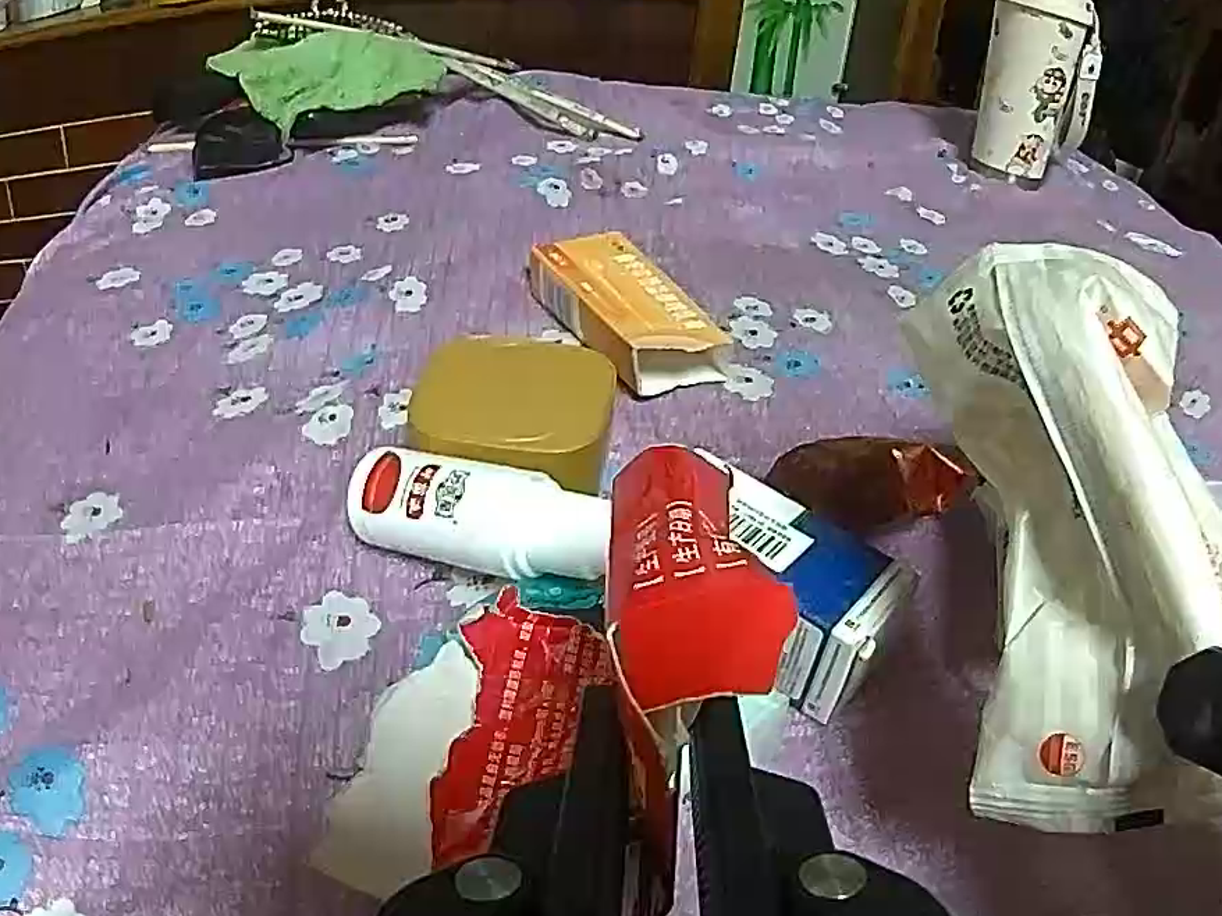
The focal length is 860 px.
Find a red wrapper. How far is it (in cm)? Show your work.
Location: (686, 599)
Edges: (619, 693), (771, 685)
Size in pixels = √((771 - 619)² + (693 - 685)²) = 152 px
Physical size ≈ 1.9 cm
Distance = focal length · physical size / size in pixels = 860 · 1.9 / 152 = 10.8 cm
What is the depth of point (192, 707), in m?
0.195
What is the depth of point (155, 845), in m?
0.164
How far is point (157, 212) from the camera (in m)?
0.412
